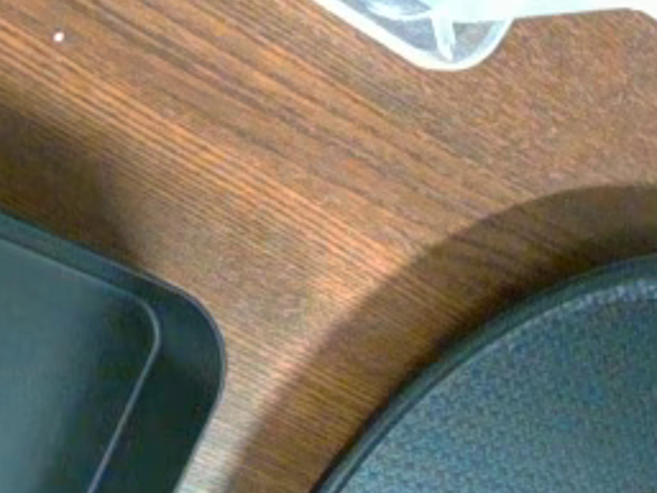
Note to self: check how much farther the spot at pixel <609, 458> is from the camera than the spot at pixel <164, 75>. (in inches) Digits only. 3.5
camera to the spot at pixel <285, 269> distance pls
(in inches) Digits only. 11.0
please estimate depth for the spot at pixel <463, 266>
(in inches) Digits only. 12.2
How far away does the spot at pixel <438, 333> sit from the point where this was shot? (in inches) Digits only. 12.1
Could you estimate how far the spot at pixel <379, 88> is from the camera? (in inches) Digits only. 11.3
Does the spot at pixel <481, 351> fall at a range of less than 10in from the camera? no
